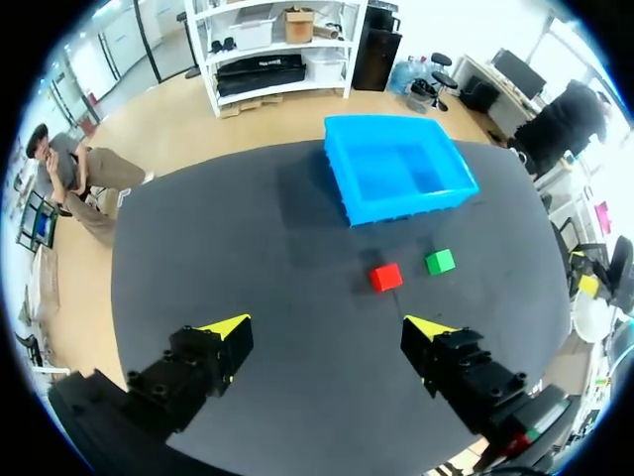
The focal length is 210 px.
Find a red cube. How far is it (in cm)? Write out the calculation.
Pixel: (385, 277)
Endpoints: (382, 266), (390, 290)
Span in the image = √((390 - 382)² + (290 - 266)²) = 25 px
True span ≈ 3.1 cm
Distance = focal length × true span / span in the image = 210 × 3.1 / 25 = 26.0 cm
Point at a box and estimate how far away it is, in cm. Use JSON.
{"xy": [406, 207], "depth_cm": 27.4}
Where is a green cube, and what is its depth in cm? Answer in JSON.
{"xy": [441, 260], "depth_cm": 26.5}
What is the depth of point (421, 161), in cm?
35.7
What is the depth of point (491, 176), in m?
0.387
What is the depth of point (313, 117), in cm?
135.0
